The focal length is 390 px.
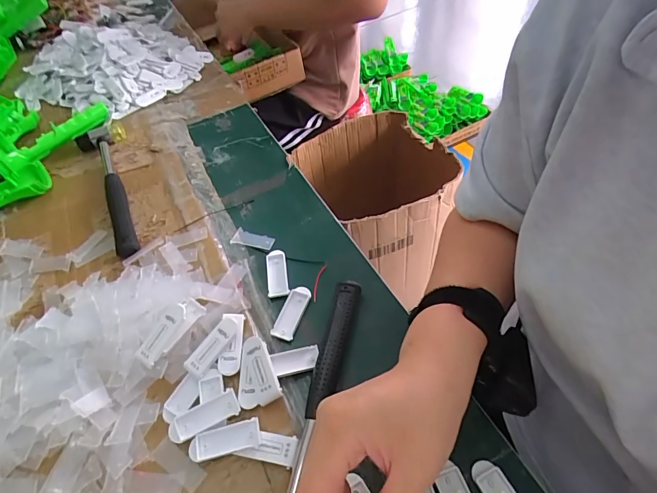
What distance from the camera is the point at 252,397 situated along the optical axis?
1.065ft

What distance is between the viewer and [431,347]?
0.859 feet

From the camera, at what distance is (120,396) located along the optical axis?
0.327 metres

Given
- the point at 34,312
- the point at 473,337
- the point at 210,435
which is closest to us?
the point at 473,337

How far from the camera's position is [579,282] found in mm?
230

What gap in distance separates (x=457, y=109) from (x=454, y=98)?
51mm

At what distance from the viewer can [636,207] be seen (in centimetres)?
20.4

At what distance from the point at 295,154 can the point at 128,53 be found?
40.2cm

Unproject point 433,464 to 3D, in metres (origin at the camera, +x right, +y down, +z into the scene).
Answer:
(0.059, 0.123, 0.222)

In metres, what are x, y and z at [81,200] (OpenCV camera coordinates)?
(-0.321, -0.060, 0.498)

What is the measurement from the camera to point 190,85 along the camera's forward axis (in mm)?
664

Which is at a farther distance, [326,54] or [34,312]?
[326,54]

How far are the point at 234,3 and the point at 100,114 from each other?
1.081 ft

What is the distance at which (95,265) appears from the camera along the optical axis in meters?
0.428

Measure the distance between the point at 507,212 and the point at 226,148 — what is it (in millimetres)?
387

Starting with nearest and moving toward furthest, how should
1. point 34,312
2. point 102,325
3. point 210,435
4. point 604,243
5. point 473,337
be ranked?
point 604,243, point 473,337, point 210,435, point 102,325, point 34,312

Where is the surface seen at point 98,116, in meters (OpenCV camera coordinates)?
(-0.344, -0.195, 0.575)

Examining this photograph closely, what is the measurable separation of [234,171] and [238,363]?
0.270 meters

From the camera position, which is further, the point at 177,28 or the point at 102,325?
the point at 177,28

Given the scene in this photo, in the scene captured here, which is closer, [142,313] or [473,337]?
[473,337]

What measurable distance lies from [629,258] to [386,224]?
586 millimetres

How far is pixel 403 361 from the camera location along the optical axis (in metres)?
0.267

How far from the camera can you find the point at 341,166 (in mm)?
1032
